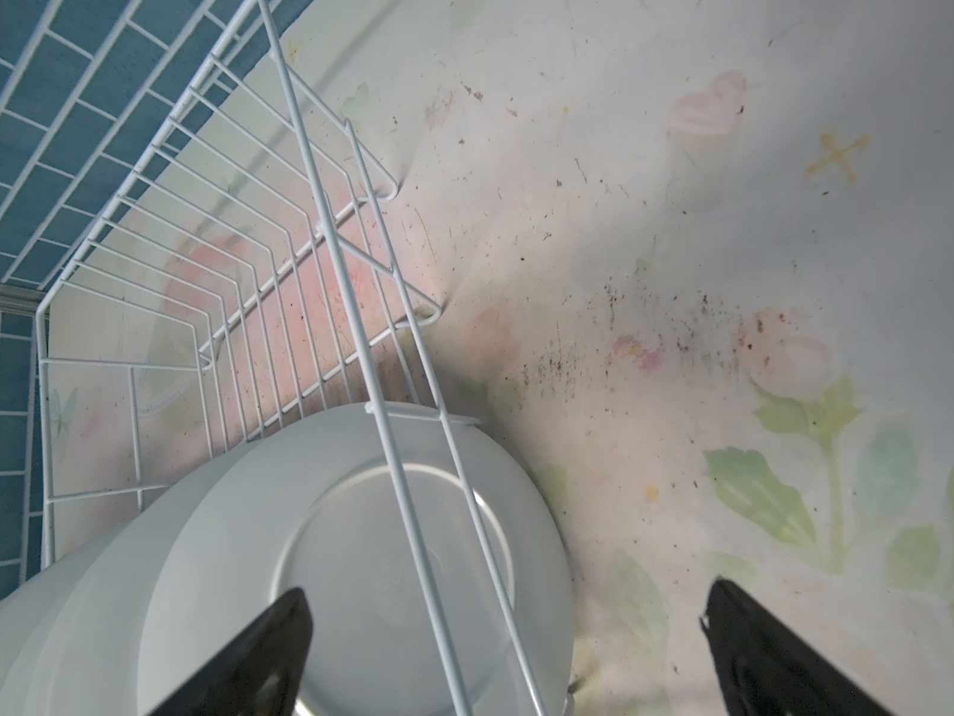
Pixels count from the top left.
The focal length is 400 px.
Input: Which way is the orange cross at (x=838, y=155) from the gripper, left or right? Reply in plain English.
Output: Right!
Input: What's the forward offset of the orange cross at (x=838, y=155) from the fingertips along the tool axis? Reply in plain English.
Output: About 0.150 m along the axis.
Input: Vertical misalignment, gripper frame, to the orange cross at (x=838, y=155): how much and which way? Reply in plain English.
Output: About 0.089 m up.
